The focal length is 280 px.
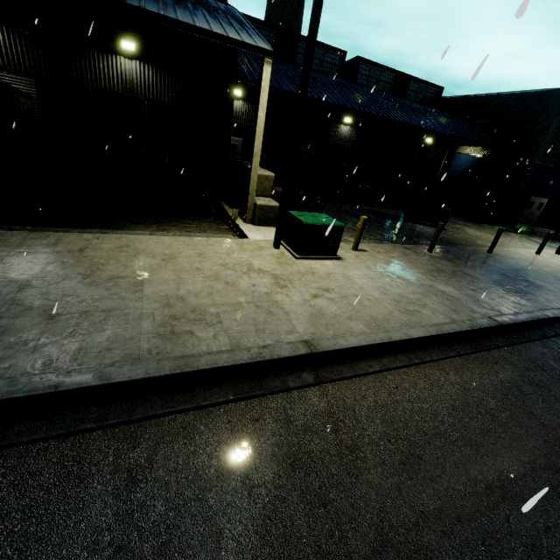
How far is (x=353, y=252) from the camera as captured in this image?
377 inches

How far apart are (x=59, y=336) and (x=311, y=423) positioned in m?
3.66

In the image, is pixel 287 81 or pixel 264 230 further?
pixel 287 81

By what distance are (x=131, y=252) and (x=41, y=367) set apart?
3747mm

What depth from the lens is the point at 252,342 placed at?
176 inches

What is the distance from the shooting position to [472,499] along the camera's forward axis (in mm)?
3123

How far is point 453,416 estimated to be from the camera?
4141mm

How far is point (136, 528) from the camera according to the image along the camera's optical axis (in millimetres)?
2420

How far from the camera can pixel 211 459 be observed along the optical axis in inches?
119

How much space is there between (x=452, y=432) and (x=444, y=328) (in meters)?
2.49

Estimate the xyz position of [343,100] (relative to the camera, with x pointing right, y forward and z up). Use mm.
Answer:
(3933, 17359, 11148)

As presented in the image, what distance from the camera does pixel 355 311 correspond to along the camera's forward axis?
5.92 metres

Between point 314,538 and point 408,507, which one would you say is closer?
point 314,538

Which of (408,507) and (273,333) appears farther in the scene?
(273,333)

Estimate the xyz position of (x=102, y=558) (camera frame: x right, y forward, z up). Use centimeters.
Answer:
(-141, 223, -222)

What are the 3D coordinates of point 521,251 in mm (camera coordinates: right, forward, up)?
(12443, 14453, 1468)

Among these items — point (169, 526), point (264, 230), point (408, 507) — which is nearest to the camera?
point (169, 526)

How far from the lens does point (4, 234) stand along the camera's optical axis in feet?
20.9

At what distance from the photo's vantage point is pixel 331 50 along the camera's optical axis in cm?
2300

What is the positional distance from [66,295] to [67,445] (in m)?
2.75

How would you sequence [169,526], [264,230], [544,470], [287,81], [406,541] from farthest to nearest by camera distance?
[287,81]
[264,230]
[544,470]
[406,541]
[169,526]

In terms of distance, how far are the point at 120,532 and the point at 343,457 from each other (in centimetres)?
230

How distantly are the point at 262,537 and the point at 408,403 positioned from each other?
2.74 metres
